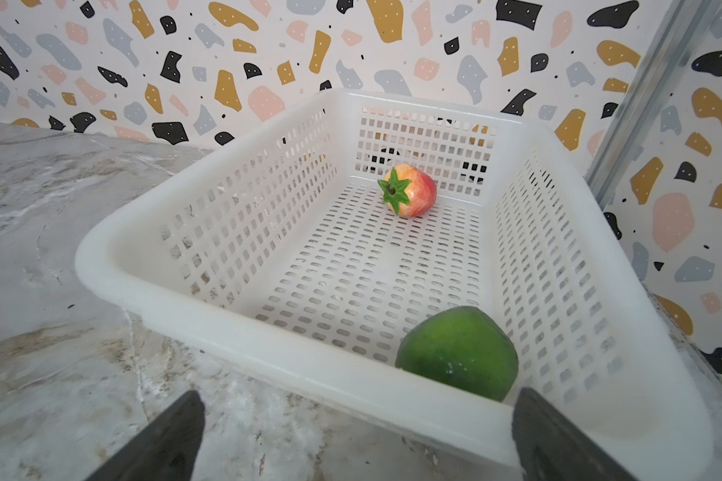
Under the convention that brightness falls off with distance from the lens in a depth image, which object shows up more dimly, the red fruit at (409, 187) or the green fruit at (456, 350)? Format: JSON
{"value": "the red fruit"}
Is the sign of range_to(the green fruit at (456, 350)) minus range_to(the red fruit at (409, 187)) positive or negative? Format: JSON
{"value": "negative"}
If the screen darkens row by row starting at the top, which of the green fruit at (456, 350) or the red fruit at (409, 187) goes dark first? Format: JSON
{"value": "the red fruit"}
